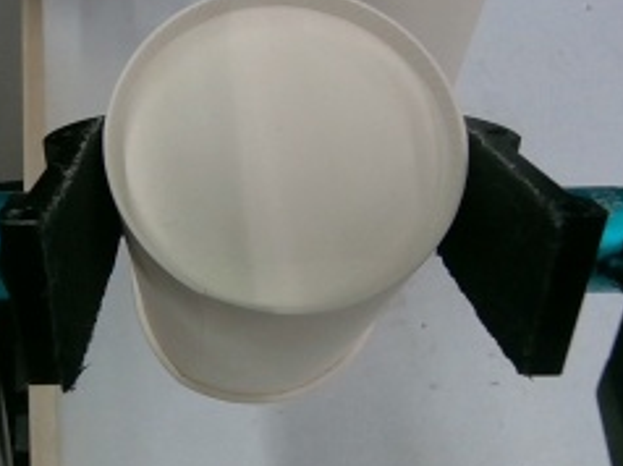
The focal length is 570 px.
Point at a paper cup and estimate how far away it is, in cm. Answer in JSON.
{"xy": [286, 129], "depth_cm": 10.0}
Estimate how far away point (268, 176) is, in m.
0.096
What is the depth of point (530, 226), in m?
0.082
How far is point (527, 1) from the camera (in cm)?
43.5
